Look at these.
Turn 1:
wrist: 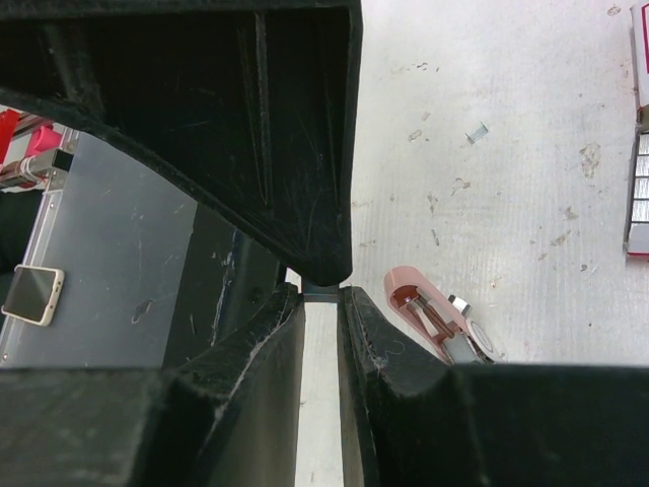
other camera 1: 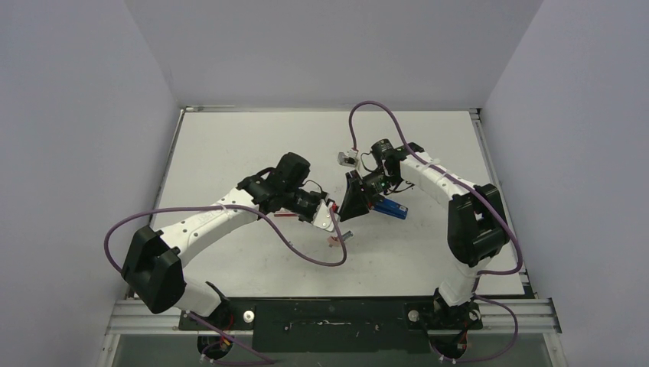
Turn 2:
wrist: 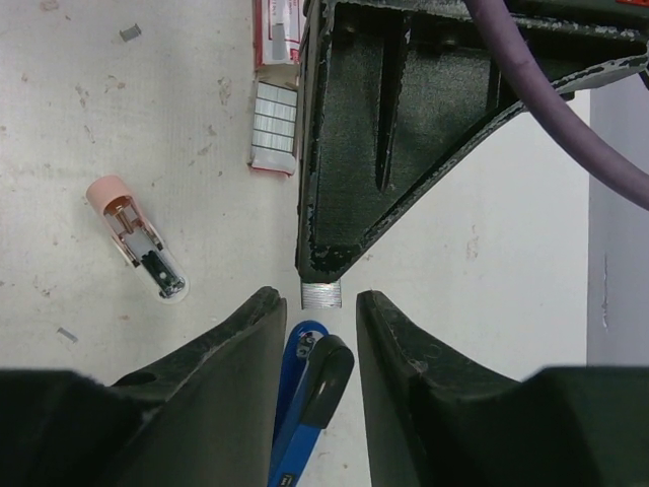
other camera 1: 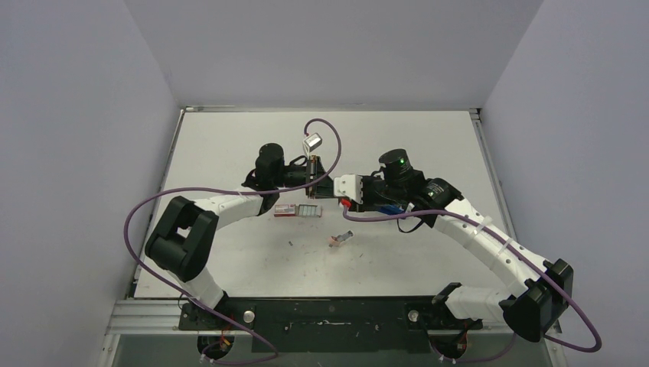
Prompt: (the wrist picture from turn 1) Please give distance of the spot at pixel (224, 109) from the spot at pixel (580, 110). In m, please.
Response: 0.248 metres

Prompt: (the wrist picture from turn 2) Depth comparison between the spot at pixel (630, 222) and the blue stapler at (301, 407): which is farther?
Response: The spot at pixel (630, 222)

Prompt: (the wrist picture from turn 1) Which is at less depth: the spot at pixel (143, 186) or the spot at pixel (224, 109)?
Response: The spot at pixel (224, 109)

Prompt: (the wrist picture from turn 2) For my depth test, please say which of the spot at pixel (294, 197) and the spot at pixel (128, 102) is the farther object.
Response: The spot at pixel (294, 197)

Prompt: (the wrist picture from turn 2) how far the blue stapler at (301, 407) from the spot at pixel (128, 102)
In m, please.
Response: 0.252 metres

